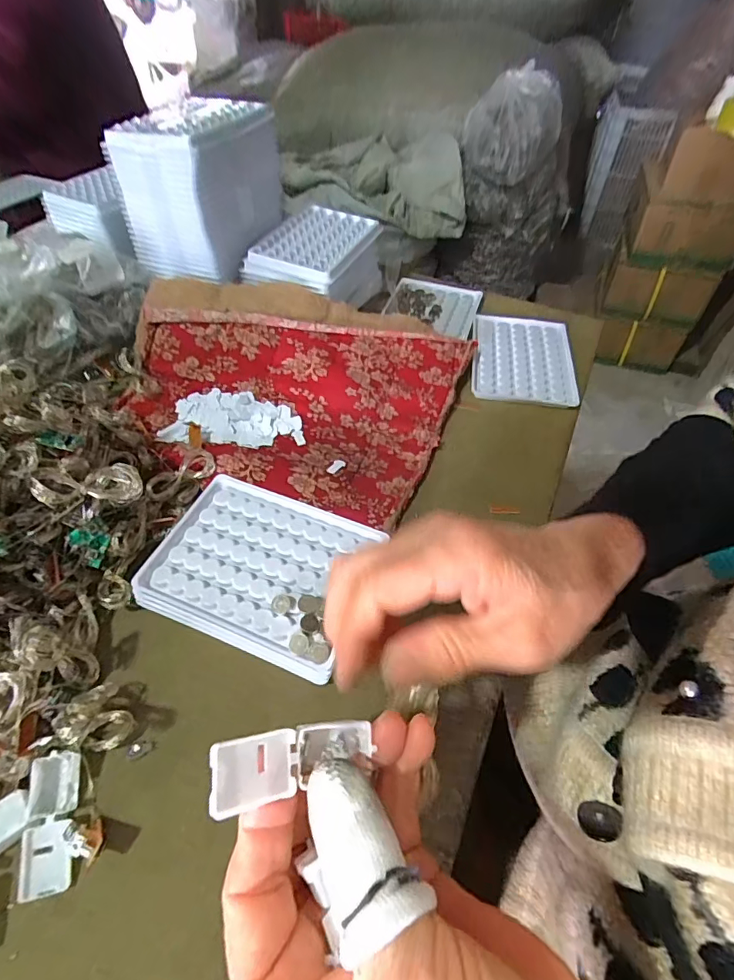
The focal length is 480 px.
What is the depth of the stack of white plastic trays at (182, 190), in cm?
44.9
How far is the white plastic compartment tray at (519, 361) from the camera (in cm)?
46.8
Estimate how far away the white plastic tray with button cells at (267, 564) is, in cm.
29.8
